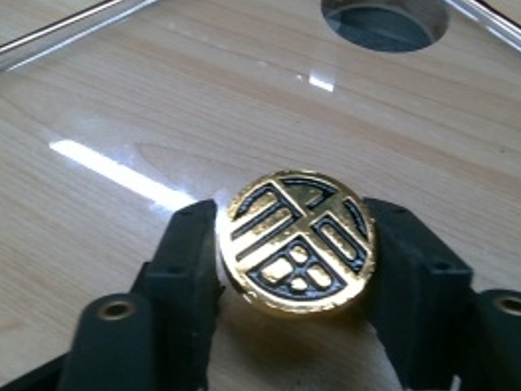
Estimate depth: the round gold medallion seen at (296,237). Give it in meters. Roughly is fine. The round gold medallion seen at (296,237) appears at a camera distance of 0.08 meters.
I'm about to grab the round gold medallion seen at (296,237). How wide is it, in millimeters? The round gold medallion seen at (296,237) is approximately 29 millimeters in width.
